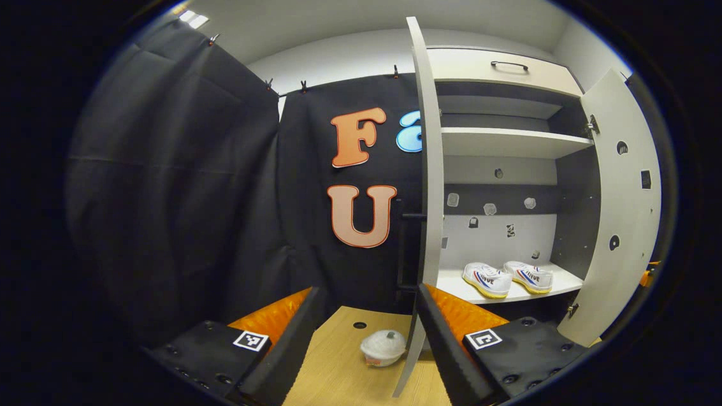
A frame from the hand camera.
I want the one farther from the camera, the surface at (446, 301) or the small white lidded pot seen at (383, 348). The small white lidded pot seen at (383, 348)
Quick one: depth of the surface at (210, 264)? No need to be exact. 570 millimeters
In the actual world, the small white lidded pot seen at (383, 348) is how far from the shoe cabinet seen at (502, 143)? No need to be exact. 719 millimeters
So how far away from us is the surface at (380, 113) in this picture? No need to be exact. 880 millimeters
camera to the shoe cabinet seen at (502, 143) distance pls
No need to be exact. 451 millimeters
Compute the depth difference, the surface at (218, 87) minus the surface at (473, 60). No need to be exact. 212 millimeters
